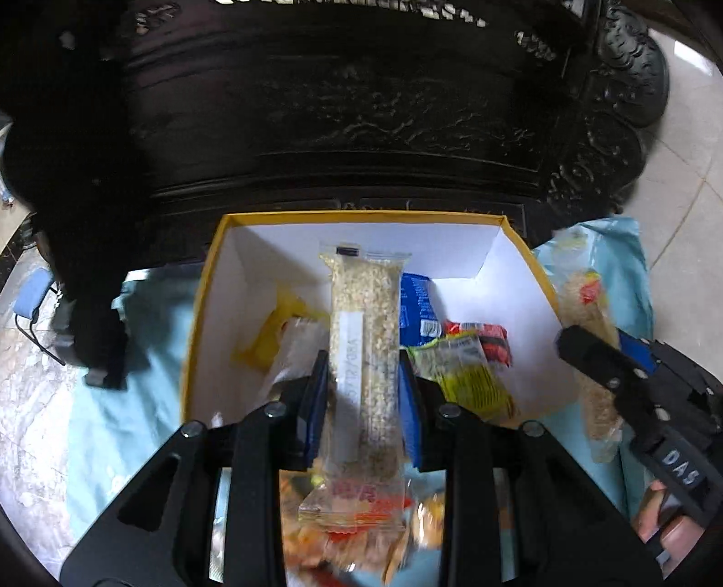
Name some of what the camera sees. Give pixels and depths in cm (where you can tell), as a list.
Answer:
- clear-wrapped grain bar (366, 343)
- blue packet (418, 306): 30.5 cm
- yellow wrapper (270, 343): 26.6 cm
- pale blue cloth (133, 407): 21.7 cm
- yellow-green packet (462, 375): 26.0 cm

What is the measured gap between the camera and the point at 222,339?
22.5 cm

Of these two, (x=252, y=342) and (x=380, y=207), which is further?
(x=380, y=207)

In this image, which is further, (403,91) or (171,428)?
(403,91)

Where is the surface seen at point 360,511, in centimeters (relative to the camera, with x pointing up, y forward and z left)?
(-9.1, 9.1, 0.1)

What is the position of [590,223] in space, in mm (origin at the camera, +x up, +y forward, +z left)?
(87, 261, -293)

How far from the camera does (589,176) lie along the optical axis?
26.5 centimetres

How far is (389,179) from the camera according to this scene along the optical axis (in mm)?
326

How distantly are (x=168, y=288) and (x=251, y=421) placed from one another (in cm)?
33.2

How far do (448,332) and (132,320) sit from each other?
0.403 m

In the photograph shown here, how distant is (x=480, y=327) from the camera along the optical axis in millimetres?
310

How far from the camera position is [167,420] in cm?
21.8

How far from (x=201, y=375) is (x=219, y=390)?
36 mm

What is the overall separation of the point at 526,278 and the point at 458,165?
0.169 meters

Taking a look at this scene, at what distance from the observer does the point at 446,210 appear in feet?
1.163

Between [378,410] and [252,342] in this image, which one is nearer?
[378,410]

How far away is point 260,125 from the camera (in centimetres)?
24.0

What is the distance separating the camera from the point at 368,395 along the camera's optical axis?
0.331 feet
